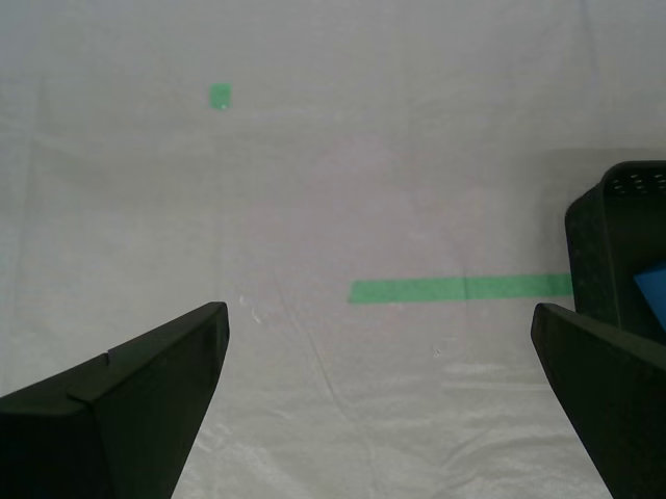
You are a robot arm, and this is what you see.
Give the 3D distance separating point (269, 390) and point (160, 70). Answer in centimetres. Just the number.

30.5

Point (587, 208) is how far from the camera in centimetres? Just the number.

30.9

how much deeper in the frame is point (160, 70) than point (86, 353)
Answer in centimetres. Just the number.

5.1

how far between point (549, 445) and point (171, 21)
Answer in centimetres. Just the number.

49.9

